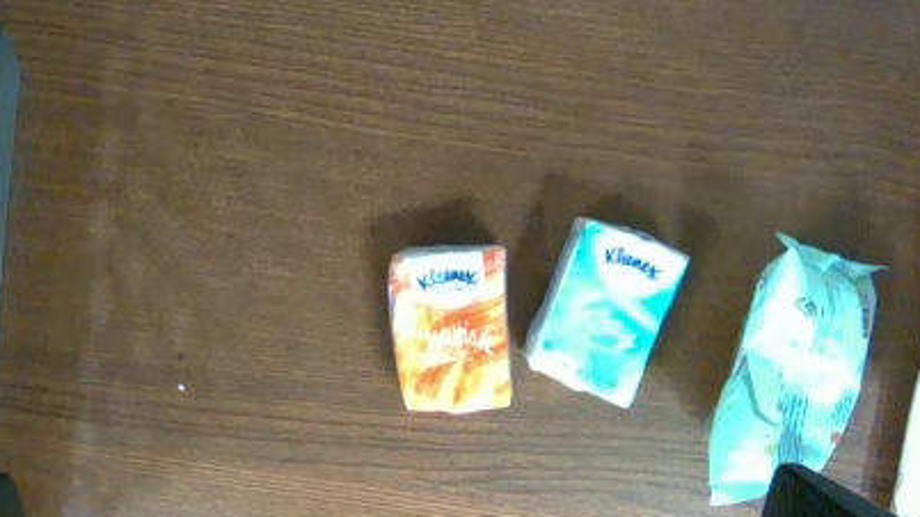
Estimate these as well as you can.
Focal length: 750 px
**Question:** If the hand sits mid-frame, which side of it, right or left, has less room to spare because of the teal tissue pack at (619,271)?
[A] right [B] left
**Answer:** A

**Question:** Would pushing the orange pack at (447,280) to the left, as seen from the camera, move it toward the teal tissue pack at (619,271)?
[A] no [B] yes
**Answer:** A

